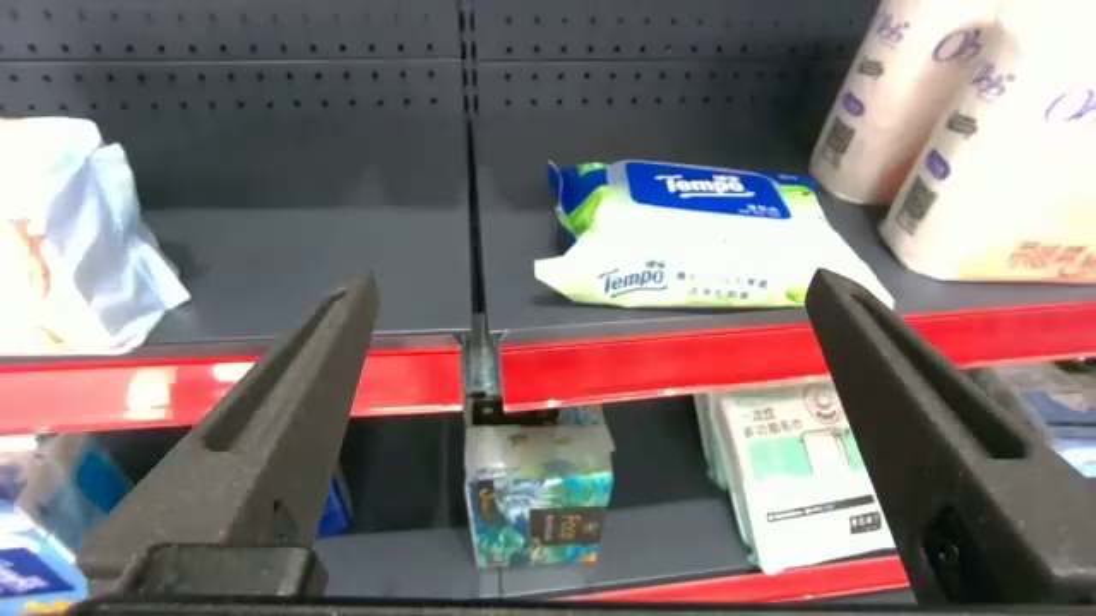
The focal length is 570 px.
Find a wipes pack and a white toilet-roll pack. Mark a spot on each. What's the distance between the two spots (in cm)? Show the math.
Wipes pack: pixel (697, 236), depth: about 32.2 cm
White toilet-roll pack: pixel (990, 216), depth: about 34.7 cm
Offset in the image plane: about 18.6 cm
Depth offset = 34.7 - 32.2 = 2.5 cm
Straight-line distance = sqrt(offset in the image plane^2 + depth offset^2) = sqrt(18.6^2 + 2.5^2) = 18.8 cm
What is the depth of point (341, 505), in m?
0.637
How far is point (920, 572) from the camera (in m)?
0.084
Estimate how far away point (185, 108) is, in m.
0.508
